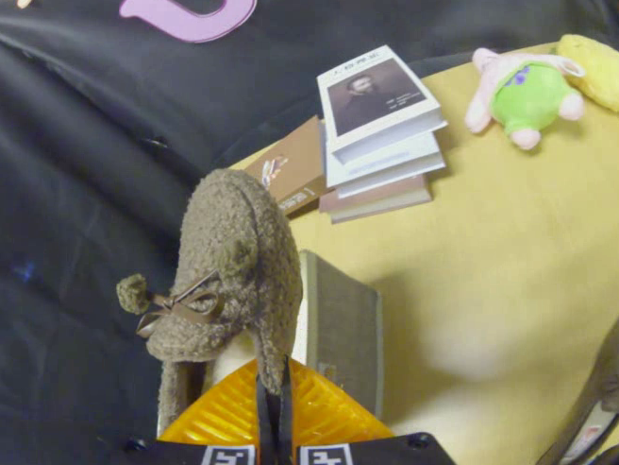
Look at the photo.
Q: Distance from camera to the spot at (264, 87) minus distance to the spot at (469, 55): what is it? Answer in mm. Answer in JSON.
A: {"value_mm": 208}
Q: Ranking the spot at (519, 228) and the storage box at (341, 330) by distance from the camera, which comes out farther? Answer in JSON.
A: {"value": "spot at (519, 228)"}
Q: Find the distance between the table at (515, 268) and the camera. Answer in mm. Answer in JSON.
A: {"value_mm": 304}
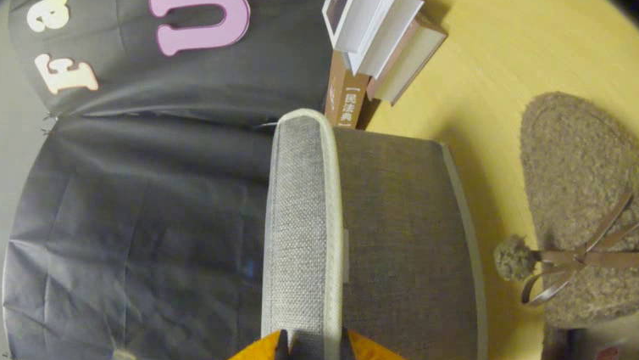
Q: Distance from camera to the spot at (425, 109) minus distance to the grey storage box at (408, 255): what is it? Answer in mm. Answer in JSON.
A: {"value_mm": 147}
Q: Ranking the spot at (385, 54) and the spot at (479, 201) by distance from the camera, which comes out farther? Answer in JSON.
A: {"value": "spot at (385, 54)"}
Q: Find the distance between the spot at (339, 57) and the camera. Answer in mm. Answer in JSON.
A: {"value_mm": 455}
